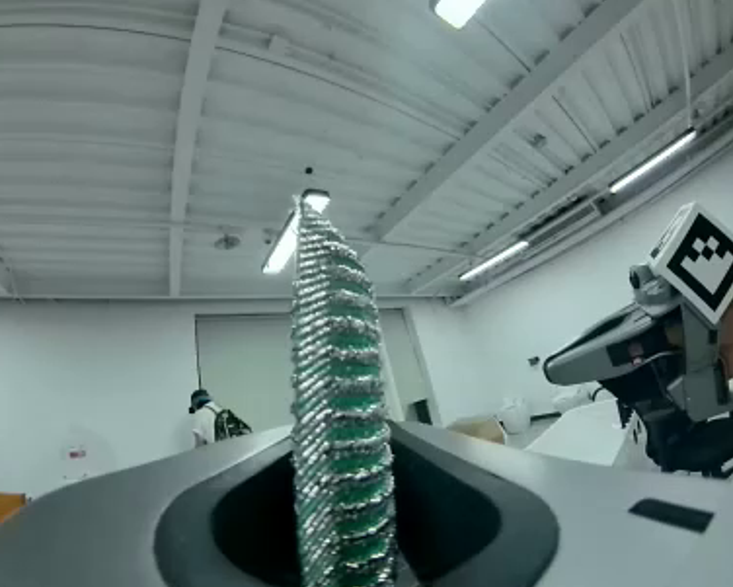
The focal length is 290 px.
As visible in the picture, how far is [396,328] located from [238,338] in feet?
8.637

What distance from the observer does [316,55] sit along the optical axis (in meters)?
1.257

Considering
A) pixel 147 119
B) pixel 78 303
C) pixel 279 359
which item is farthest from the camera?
pixel 279 359

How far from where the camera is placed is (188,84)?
3.439ft

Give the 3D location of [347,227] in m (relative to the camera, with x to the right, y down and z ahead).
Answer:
(-0.190, -0.690, 2.993)

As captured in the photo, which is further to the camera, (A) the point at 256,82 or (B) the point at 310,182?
(B) the point at 310,182

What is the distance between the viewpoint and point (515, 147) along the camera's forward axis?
91.92 inches

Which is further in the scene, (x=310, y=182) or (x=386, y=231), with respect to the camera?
(x=386, y=231)

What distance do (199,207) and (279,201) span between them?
664 millimetres

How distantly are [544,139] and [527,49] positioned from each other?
1036 millimetres

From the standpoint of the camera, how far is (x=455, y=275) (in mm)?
4909

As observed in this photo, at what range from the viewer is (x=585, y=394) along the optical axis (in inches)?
140.40

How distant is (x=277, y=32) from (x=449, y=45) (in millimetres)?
969

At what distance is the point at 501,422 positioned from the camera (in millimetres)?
4455

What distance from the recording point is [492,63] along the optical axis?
4.943 ft

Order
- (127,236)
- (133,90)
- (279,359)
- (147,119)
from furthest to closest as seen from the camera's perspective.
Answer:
1. (279,359)
2. (127,236)
3. (147,119)
4. (133,90)

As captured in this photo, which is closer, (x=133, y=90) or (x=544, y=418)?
(x=133, y=90)

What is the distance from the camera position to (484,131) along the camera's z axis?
1953mm

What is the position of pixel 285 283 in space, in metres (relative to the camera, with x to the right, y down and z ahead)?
(-1.097, -0.127, 3.883)

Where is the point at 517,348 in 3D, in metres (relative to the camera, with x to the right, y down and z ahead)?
(2.661, 0.976, 4.901)

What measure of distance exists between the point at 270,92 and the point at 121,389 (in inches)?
124.09

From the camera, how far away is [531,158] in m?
2.539

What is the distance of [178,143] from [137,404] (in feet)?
8.868
